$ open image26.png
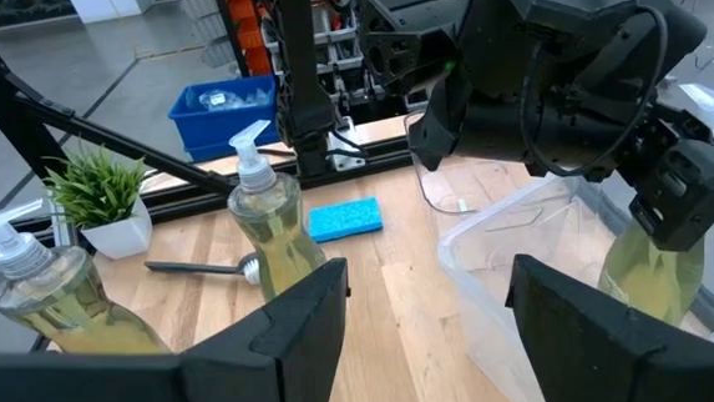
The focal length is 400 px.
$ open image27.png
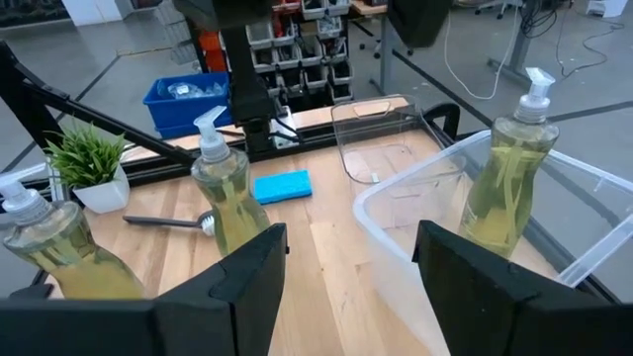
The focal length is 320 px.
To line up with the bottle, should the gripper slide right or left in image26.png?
left
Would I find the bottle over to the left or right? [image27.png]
left
